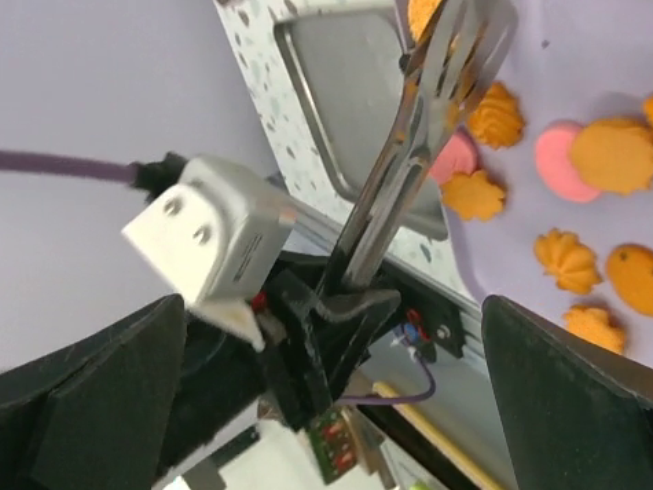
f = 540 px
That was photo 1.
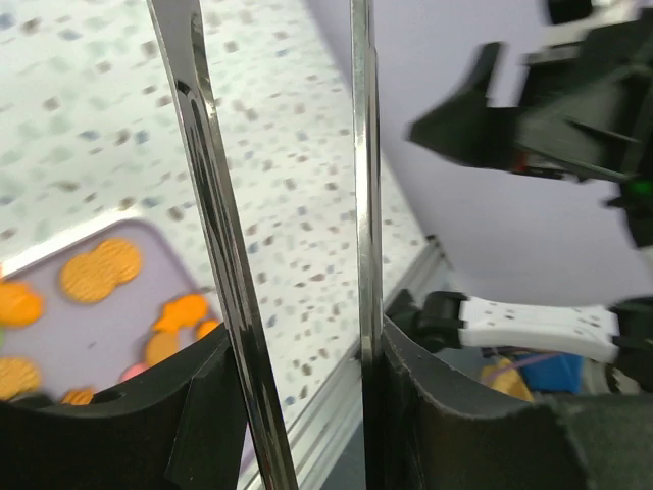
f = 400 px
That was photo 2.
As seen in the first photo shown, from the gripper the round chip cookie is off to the right.
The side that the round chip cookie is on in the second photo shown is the left.
